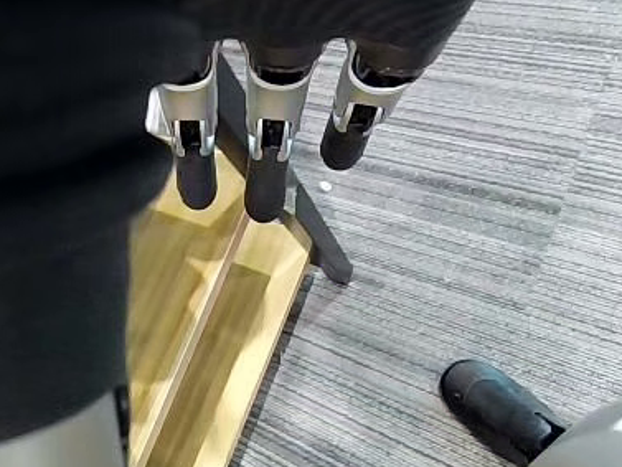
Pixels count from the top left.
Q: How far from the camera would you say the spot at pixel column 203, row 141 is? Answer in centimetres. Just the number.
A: 13.6
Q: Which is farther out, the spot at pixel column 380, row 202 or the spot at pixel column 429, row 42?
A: spot at pixel column 380, row 202
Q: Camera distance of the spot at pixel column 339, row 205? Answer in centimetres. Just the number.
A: 63.4
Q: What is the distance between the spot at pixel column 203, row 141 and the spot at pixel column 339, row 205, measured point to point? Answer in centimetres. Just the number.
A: 50.2
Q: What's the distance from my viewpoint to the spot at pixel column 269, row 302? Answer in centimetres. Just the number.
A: 51.5
